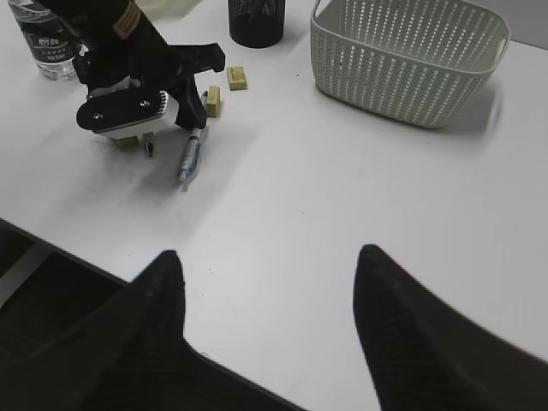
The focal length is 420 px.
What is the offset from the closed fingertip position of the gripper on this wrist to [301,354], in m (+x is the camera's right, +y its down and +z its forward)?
(0.021, 0.102, 0.204)

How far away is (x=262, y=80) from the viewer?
53.7 cm

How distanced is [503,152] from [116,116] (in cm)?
40.1

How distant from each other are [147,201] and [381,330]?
0.347 meters

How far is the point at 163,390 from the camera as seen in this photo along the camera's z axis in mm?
100

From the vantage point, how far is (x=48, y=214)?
399 millimetres

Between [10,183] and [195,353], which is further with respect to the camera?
[10,183]

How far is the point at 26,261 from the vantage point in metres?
1.172

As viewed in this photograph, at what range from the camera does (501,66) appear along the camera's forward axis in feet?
1.882

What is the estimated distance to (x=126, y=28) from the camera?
1.078 feet

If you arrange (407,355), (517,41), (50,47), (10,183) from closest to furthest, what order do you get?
(407,355) → (10,183) → (50,47) → (517,41)

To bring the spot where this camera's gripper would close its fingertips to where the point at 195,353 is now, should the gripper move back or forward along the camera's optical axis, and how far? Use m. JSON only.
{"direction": "forward", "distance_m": 0.204}

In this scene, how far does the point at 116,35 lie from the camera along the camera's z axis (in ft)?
1.076

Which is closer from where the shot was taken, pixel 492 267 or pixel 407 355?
pixel 407 355

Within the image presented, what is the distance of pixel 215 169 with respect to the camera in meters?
0.439

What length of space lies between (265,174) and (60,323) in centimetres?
90.5

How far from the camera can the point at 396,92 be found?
0.459m

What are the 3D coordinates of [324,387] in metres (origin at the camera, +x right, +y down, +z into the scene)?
(0.035, 0.146, 0.311)

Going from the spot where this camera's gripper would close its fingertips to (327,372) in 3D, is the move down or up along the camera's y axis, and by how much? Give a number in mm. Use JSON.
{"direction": "down", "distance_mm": 112}

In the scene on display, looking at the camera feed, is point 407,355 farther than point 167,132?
No

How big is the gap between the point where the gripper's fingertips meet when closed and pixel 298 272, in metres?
0.252

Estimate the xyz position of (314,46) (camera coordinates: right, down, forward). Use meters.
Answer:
(0.044, -0.162, 0.478)

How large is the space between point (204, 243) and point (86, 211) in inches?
4.73

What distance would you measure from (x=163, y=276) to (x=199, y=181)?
33.5 centimetres

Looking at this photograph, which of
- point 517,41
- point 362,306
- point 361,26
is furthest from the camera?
point 517,41

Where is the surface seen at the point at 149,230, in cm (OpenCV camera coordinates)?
(-11.7, 3.8, 39.1)

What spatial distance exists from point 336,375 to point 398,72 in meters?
0.298
